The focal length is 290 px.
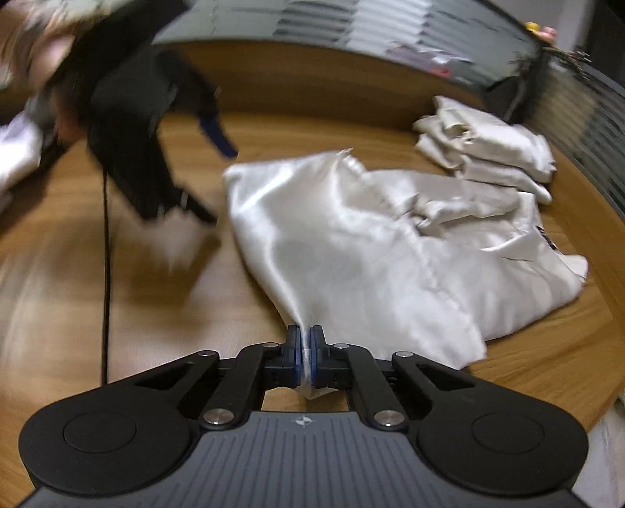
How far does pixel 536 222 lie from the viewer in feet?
1.302

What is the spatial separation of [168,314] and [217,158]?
226 mm

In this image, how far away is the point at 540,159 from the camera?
1.398 feet

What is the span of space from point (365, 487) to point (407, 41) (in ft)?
2.056

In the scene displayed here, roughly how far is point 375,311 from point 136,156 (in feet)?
0.621

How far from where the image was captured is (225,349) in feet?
0.723

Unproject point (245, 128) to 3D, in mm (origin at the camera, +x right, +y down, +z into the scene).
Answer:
(-88, -214, 416)

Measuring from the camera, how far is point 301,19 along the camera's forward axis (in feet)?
1.227

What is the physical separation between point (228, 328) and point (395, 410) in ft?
0.627

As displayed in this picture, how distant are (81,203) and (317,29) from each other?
458 millimetres

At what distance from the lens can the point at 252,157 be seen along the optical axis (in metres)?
0.370

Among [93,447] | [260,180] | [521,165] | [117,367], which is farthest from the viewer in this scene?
[521,165]

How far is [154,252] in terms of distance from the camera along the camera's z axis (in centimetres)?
25.9

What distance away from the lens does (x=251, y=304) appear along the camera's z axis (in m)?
0.249

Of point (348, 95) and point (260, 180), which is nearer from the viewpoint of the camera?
point (260, 180)

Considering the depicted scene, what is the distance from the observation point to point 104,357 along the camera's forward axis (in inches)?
7.35

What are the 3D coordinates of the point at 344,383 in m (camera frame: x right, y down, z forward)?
(0.014, 0.039, 0.092)

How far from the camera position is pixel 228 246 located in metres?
0.279

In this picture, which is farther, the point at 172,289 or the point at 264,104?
the point at 264,104

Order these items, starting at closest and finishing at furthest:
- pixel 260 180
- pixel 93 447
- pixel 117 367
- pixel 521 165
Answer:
pixel 93 447, pixel 117 367, pixel 260 180, pixel 521 165

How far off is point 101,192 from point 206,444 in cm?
35.6

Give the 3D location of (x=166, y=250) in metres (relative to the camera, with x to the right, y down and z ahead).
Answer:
(-0.130, -0.016, 0.263)

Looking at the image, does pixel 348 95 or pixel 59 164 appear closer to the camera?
pixel 59 164
